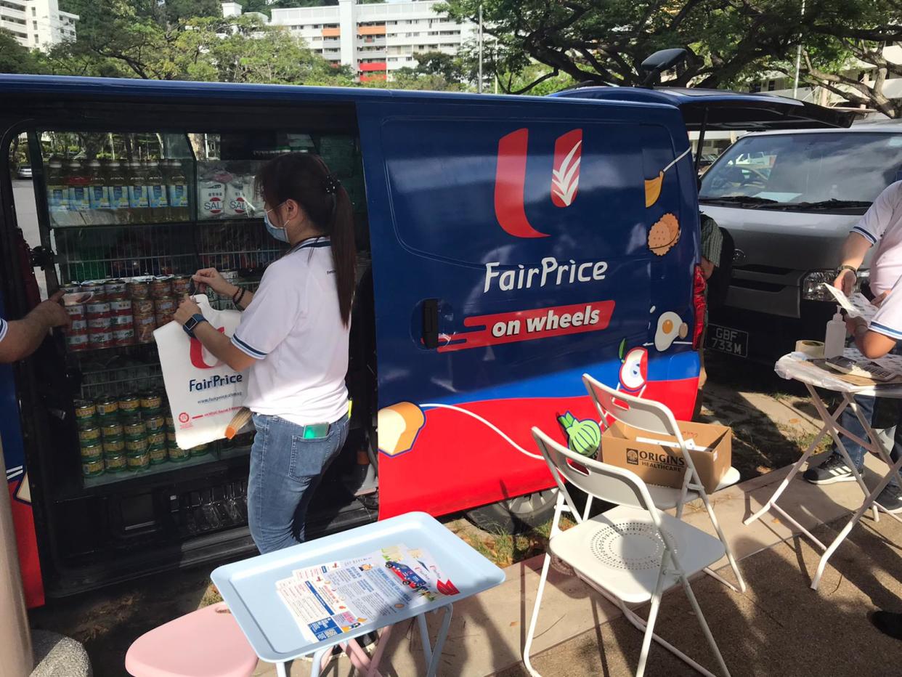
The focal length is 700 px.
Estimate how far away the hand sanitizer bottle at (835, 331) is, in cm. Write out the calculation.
Opposite edges: (838, 310), (833, 358)
Actual span ≈ 20.7 cm
Span in pixels = √((838 − 833)² + (358 − 310)²) = 48 px
Depth = focal length × actual span / span in pixels = 700 × 20.7 / 48 = 301.9 cm
